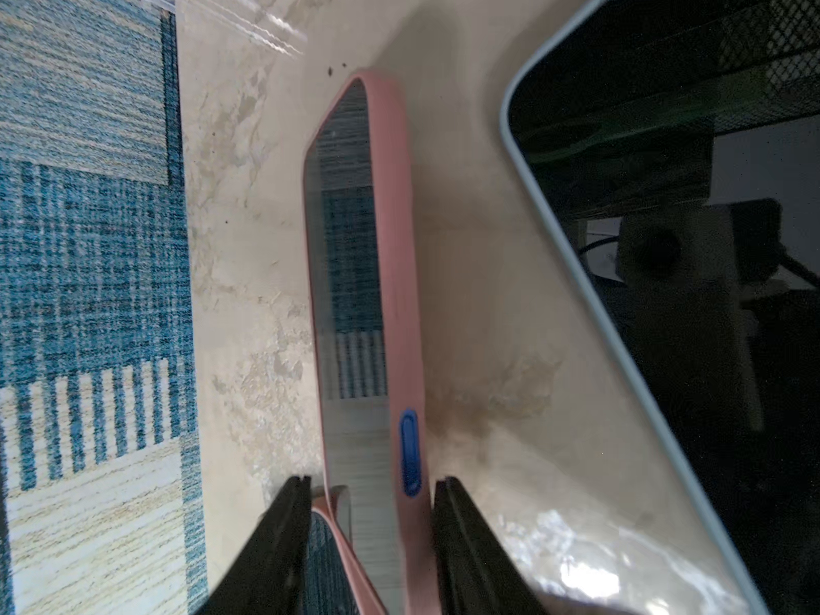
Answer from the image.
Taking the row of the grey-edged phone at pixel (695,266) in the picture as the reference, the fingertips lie below it.
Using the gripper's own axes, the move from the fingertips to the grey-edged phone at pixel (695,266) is 7 centimeters to the right, 6 centimeters up and 0 centimeters forward.
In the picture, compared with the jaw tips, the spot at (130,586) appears lower.
